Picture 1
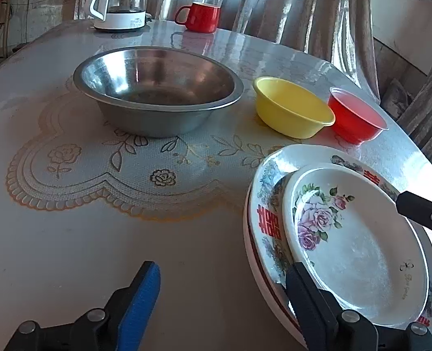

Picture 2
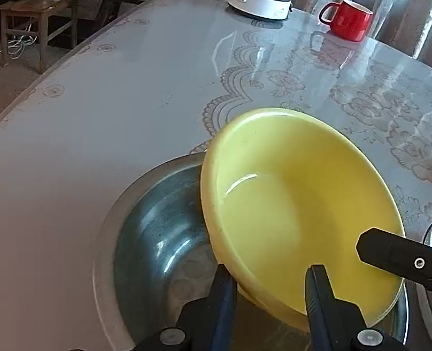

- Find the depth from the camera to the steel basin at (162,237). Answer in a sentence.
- Its depth is about 7.6 in.
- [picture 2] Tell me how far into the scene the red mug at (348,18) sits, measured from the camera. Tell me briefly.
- Roughly 25.9 in.
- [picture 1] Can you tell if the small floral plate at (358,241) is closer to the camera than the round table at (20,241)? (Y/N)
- N
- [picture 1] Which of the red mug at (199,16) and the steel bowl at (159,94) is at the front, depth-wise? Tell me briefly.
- The steel bowl, I think.
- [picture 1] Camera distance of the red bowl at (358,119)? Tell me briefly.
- 12.3 in.
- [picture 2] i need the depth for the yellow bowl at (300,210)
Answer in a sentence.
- The camera is 6.9 in from the yellow bowl at (300,210).
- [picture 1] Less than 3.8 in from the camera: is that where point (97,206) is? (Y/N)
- N
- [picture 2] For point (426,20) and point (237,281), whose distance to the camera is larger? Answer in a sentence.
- Point (426,20) is further away.
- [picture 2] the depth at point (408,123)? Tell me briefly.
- About 17.9 in.
